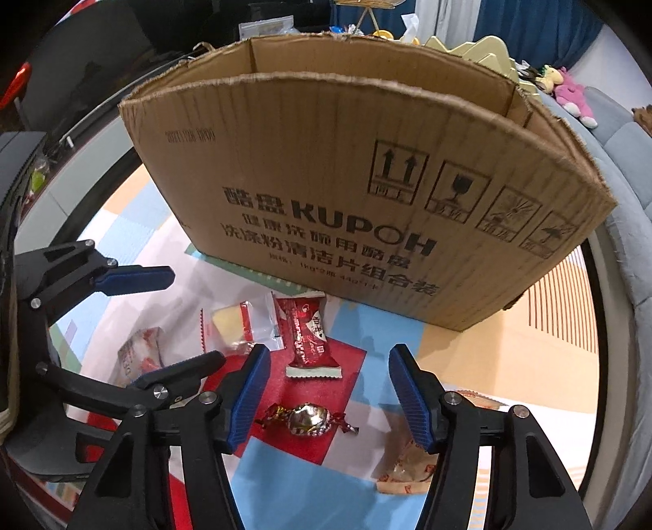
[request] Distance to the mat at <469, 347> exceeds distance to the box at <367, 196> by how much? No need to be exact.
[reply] From the camera, the mat at <469, 347> is more distant than the box at <367, 196> by 79 mm.
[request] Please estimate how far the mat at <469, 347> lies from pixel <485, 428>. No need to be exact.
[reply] A straight line from the mat at <469, 347> to pixel <485, 428> would be 118 mm long.
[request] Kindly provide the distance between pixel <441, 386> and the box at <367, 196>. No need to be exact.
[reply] Straight-line distance, pixel <441, 386> to the box at <367, 196>: 78 mm.
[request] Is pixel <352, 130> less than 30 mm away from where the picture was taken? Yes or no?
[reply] No.
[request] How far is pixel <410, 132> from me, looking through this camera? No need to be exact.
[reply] Pixel <410, 132> has a depth from the camera of 60 mm.
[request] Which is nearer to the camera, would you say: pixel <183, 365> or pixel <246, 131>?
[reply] In the depth comparison of pixel <183, 365> and pixel <246, 131>, the closer one is pixel <246, 131>.
